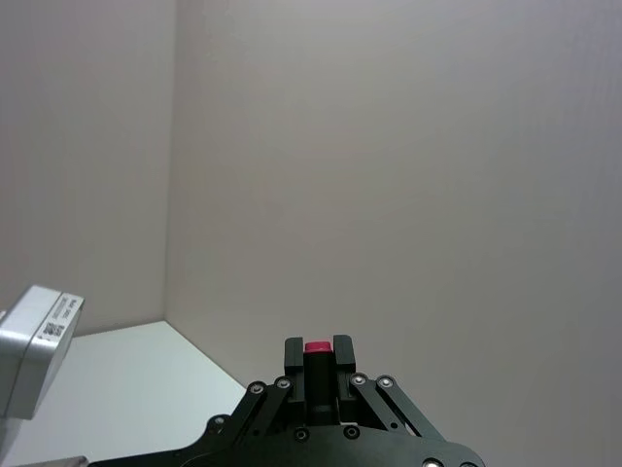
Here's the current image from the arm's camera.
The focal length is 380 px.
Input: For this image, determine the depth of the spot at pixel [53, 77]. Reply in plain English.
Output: Measured from the camera, the spot at pixel [53, 77] is 24.5 inches away.
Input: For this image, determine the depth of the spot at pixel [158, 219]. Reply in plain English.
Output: Measured from the camera, the spot at pixel [158, 219] is 31.5 inches away.
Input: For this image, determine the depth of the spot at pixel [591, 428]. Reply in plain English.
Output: Measured from the camera, the spot at pixel [591, 428] is 11.4 inches away.
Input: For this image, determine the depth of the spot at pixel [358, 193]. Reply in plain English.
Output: Measured from the camera, the spot at pixel [358, 193] is 17.6 inches away.
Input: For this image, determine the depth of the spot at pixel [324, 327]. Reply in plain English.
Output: Measured from the camera, the spot at pixel [324, 327] is 19.6 inches away.
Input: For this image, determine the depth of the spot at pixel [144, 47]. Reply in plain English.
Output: Measured from the camera, the spot at pixel [144, 47] is 27.8 inches away.
